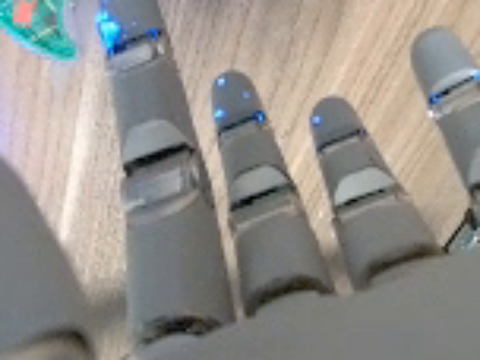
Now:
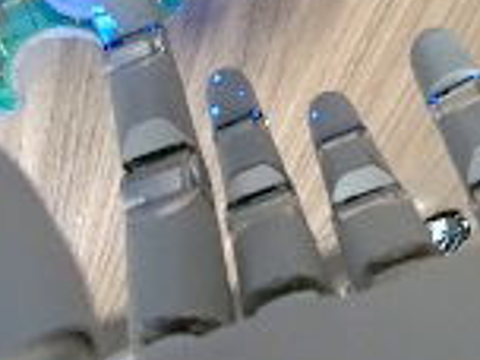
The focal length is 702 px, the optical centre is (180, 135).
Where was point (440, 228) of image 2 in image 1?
out of view
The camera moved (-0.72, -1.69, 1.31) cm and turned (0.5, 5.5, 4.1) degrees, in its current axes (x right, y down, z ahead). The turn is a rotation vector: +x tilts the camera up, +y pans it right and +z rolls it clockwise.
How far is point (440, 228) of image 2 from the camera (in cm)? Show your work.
In image 1: out of view, so can't triangulate
Depth by eye ≈ 39.8 cm
